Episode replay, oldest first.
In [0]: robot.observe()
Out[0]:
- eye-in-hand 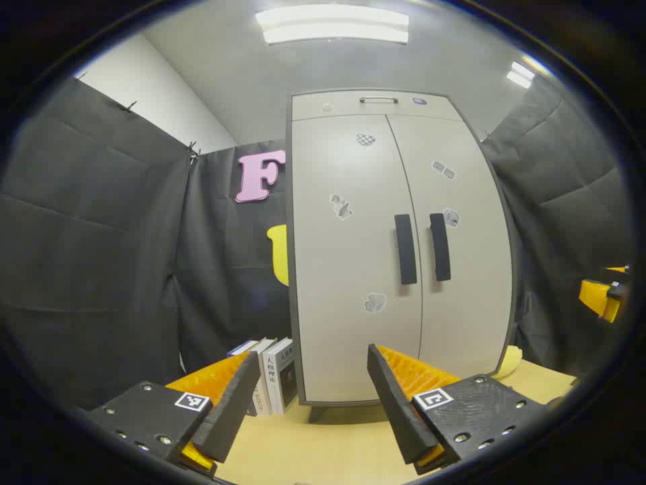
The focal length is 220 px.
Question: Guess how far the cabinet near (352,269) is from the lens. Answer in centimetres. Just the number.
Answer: 42.4

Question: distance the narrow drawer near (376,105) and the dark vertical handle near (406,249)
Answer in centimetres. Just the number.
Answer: 48.0

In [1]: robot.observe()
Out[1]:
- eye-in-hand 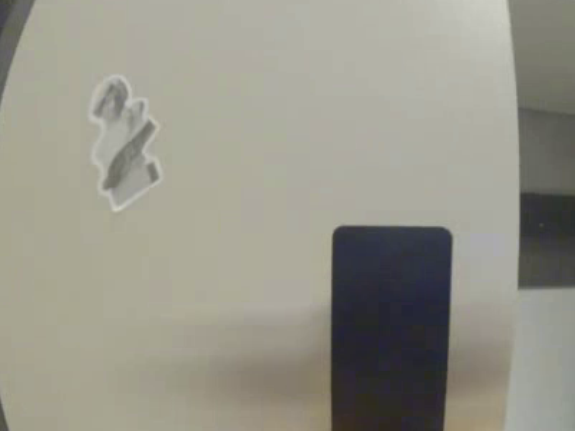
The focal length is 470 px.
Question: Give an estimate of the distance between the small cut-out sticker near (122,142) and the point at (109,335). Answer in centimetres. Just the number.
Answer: 8.8

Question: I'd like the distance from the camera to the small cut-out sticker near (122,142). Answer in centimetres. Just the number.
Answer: 17.8

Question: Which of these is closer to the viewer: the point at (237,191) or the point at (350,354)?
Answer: point at (350,354)

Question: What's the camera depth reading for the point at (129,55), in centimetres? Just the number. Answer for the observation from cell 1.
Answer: 18.1

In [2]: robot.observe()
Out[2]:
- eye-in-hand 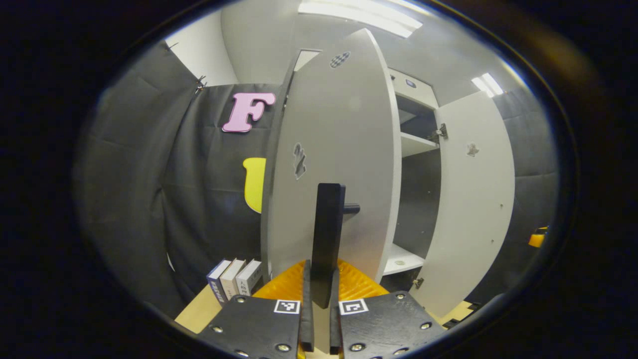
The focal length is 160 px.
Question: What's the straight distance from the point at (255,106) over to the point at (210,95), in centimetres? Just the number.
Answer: 32.4

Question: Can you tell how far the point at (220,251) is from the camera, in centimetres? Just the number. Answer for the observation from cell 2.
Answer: 64.4

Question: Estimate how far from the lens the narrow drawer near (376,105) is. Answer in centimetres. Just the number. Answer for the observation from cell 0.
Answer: 49.4

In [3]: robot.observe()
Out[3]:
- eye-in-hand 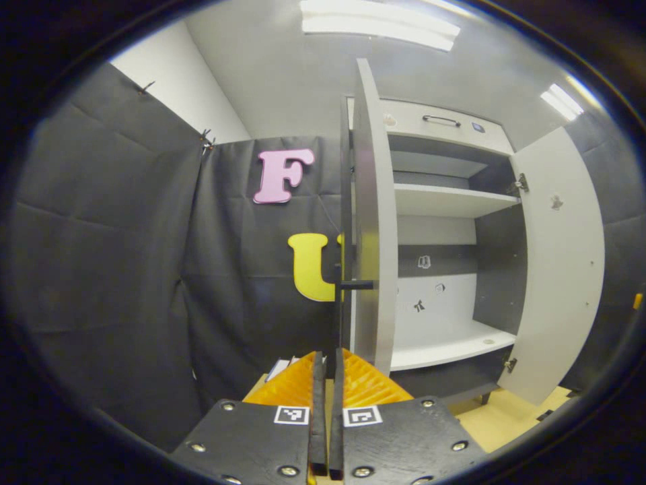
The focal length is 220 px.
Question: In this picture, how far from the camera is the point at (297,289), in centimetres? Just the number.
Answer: 82.5

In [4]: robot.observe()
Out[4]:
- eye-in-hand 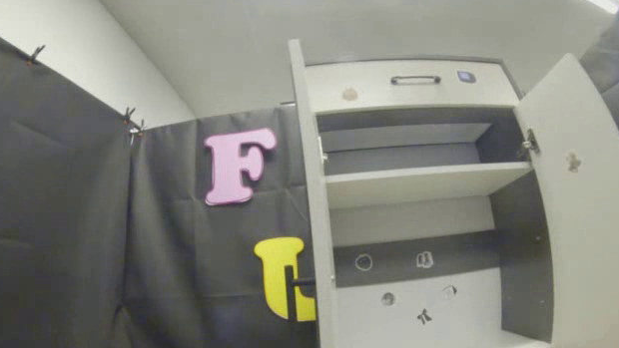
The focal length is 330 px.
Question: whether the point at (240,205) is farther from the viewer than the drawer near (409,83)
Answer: yes

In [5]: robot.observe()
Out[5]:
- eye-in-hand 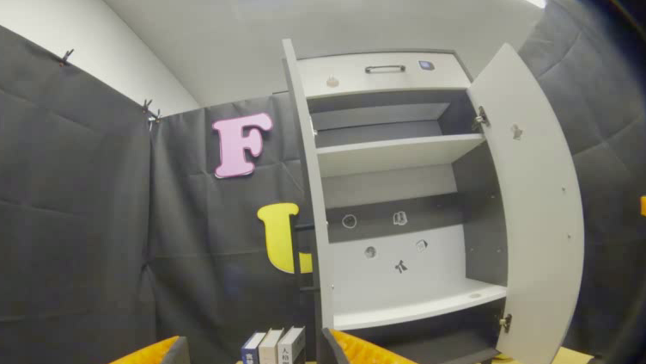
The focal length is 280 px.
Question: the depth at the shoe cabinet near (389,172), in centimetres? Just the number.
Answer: 86.9

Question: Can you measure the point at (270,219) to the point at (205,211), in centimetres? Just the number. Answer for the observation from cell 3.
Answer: 30.0

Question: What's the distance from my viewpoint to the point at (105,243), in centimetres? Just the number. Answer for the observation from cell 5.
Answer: 82.4

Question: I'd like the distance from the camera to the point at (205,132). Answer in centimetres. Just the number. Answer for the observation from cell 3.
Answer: 89.8

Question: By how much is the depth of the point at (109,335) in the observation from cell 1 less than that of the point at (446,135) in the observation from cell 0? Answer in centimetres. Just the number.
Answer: 26.8

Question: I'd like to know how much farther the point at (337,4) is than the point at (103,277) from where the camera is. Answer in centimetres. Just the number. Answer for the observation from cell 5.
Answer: 88.3

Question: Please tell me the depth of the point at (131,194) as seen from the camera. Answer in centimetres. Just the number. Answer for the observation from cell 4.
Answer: 103.0

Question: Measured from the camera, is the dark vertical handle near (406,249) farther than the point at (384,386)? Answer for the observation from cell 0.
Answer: yes

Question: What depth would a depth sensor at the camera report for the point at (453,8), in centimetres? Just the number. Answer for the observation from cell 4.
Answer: 175.7

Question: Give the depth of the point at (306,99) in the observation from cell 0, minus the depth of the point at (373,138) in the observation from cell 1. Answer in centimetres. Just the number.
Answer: 36.6

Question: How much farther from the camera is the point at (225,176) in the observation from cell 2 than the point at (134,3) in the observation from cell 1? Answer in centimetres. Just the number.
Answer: 48.3

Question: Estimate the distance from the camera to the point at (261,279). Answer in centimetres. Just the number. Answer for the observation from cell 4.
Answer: 93.8

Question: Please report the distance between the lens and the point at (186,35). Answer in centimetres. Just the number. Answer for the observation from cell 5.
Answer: 171.5

